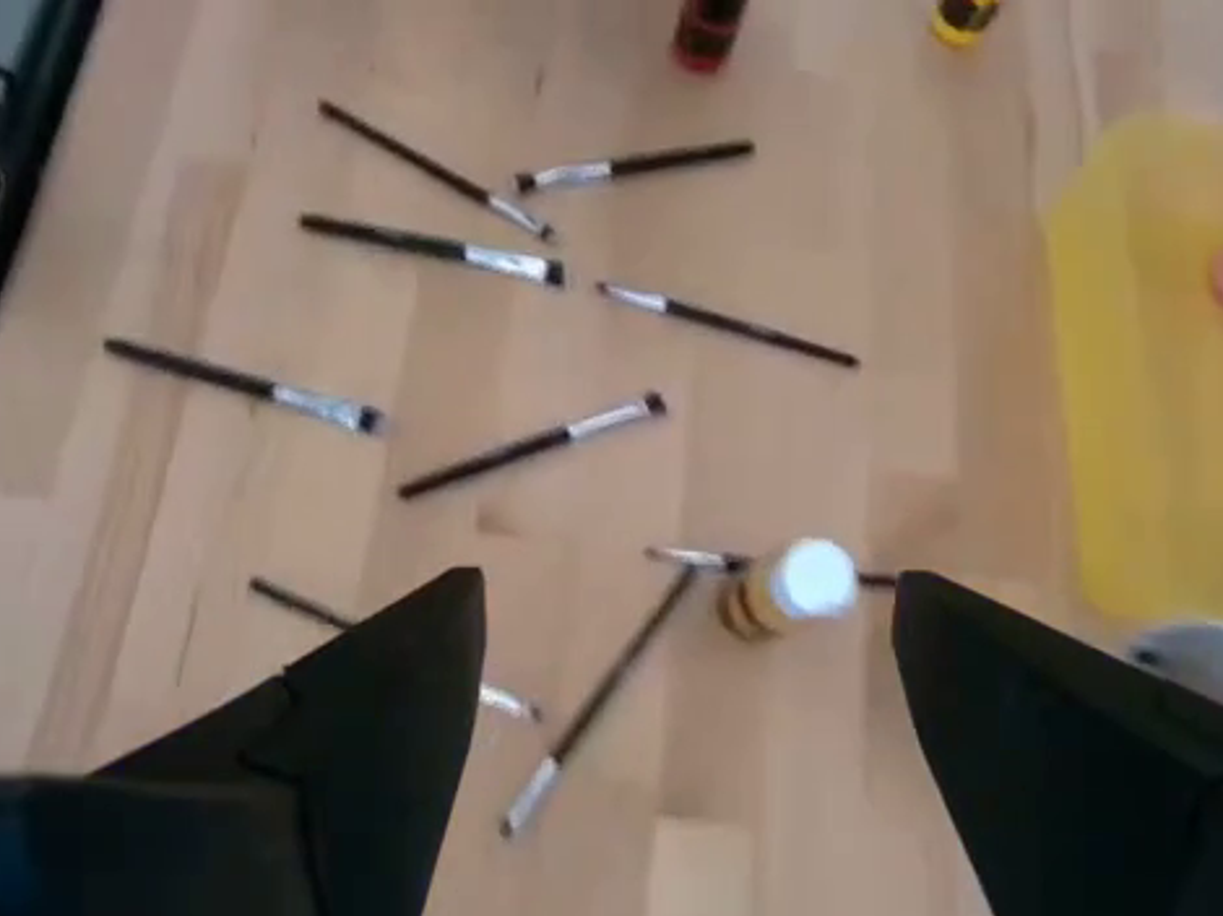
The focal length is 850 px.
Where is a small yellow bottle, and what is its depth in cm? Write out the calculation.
Position in the image: (789, 589)
Opposite edges: (775, 556), (798, 625)
Size in pixels = √((798 − 775)² + (625 − 556)²) = 73 px
True size ≈ 2.6 cm
Depth = focal length × true size ÷ size in pixels = 850 × 2.6 ÷ 73 = 30.3 cm
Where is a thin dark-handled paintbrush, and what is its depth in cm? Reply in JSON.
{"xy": [339, 412], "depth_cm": 39.2}
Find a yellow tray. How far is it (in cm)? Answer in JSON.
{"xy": [1211, 399], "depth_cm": 45.8}
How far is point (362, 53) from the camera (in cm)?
45.2
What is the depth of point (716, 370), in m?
0.425
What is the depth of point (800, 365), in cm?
43.2
